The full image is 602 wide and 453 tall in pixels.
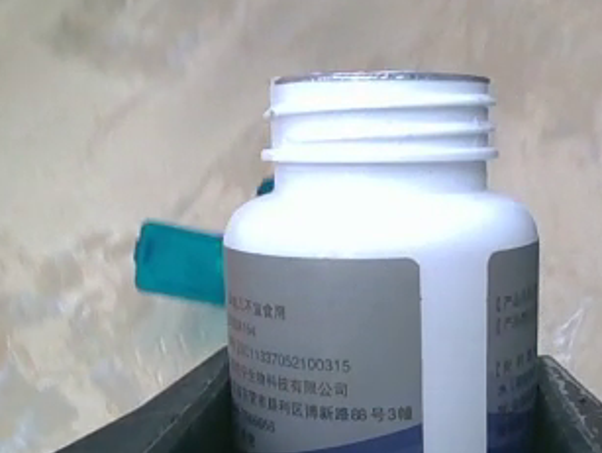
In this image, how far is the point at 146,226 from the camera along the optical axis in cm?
26.7

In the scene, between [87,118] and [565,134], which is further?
[87,118]

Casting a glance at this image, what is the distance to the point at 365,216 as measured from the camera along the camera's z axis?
0.335ft

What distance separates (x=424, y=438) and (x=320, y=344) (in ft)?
0.063

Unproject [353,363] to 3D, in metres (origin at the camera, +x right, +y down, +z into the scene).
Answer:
(0.007, 0.018, 0.101)

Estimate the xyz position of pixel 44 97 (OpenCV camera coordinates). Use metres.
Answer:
(-0.115, -0.059, 0.375)

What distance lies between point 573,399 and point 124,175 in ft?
0.846

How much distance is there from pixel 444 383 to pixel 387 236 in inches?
0.85

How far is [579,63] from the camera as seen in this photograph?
1.114 feet

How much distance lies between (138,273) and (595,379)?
0.157 meters

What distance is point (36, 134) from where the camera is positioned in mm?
362

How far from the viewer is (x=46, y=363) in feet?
0.955

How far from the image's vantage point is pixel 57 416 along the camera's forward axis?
278mm

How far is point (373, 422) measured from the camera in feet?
0.333

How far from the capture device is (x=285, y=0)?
394mm

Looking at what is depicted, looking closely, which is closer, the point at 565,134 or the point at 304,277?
the point at 304,277

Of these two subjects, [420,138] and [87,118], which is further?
[87,118]

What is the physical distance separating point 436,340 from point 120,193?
0.827 ft

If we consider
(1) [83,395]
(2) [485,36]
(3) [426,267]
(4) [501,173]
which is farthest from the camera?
(2) [485,36]

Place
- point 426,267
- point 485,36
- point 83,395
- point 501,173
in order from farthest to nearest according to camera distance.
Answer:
point 485,36 > point 501,173 > point 83,395 > point 426,267

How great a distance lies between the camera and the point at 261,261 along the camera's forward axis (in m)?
0.107

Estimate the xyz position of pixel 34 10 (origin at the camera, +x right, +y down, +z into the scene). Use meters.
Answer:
(-0.131, -0.108, 0.414)
